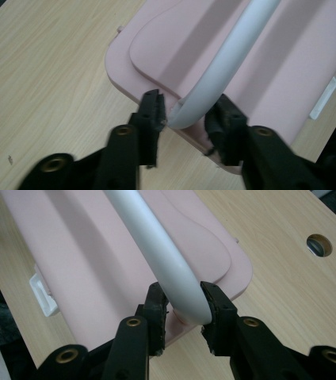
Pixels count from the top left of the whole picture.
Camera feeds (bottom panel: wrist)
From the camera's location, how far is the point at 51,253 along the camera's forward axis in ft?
0.513

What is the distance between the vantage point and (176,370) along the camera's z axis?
0.833ft

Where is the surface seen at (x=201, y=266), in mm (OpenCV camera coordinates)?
(32, -17, 161)

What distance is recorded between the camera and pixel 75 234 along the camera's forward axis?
16.3 cm

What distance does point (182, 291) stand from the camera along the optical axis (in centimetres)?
7.2

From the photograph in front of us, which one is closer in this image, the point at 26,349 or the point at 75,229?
the point at 75,229

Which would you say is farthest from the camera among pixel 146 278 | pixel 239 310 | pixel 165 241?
pixel 239 310

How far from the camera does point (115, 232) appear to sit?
0.547 feet

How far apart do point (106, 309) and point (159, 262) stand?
0.285ft

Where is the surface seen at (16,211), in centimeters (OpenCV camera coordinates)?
(-14.5, -7.0, 16.5)

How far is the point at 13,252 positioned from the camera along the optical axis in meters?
0.291

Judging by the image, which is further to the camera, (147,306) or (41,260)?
(41,260)

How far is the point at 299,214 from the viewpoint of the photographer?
34.7 cm

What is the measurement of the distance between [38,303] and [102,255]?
0.622 feet

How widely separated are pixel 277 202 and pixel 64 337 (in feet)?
1.538

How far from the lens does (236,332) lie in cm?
6.9

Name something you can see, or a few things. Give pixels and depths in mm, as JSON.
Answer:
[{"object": "handle", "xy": [159, 249], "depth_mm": 70}]

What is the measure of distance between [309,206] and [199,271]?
0.363m
